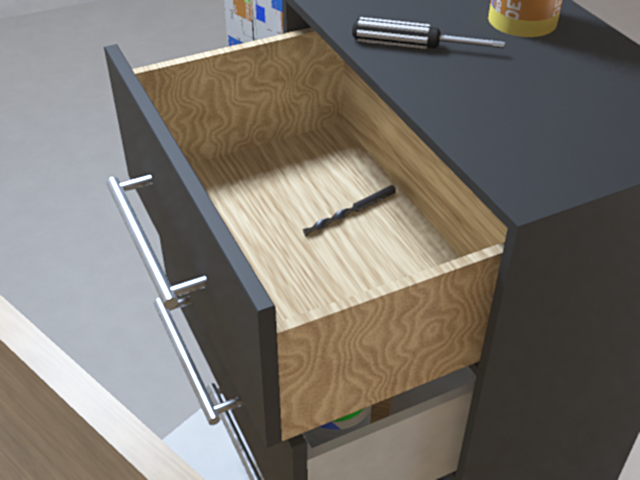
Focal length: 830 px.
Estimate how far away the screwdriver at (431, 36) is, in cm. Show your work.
Real size ≈ 12.5 cm
Edges: (352, 28), (504, 45)
Size in pixels = √((504 − 352)² + (45 − 28)²) = 153 px
Distance from the camera = focal length × real size ÷ size in pixels = 830 × 12.5 ÷ 153 = 67.8 cm
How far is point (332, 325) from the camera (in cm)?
53.3
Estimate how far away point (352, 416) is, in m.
0.648
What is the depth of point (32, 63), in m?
3.160
